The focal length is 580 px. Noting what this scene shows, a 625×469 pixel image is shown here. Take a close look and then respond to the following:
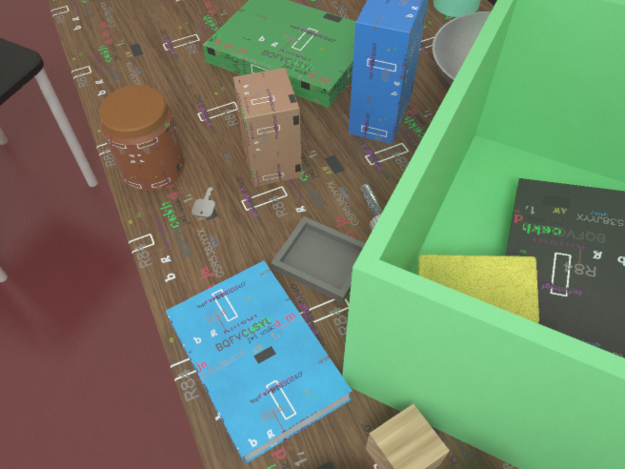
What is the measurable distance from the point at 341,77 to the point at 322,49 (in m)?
0.063

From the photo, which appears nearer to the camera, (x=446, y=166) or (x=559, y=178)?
(x=446, y=166)

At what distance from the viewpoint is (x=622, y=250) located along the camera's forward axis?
60.9 centimetres

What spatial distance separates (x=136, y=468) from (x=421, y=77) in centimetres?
101.6

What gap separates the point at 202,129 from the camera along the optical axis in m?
0.796

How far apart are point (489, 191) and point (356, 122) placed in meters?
0.188

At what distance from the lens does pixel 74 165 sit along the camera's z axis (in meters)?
1.794

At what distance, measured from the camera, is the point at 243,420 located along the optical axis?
1.770 feet

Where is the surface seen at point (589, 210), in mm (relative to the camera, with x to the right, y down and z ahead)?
(298, -26, 644)

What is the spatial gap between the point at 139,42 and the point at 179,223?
370mm

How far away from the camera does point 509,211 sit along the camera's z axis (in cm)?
70.7

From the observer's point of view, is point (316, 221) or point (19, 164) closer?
point (316, 221)

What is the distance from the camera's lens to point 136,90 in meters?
0.682

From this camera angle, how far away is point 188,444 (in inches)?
51.33

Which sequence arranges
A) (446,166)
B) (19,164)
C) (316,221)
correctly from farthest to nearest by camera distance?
(19,164)
(316,221)
(446,166)

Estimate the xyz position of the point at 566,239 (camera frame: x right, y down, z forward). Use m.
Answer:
(0.267, 0.006, 0.626)

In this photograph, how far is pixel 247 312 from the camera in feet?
1.984
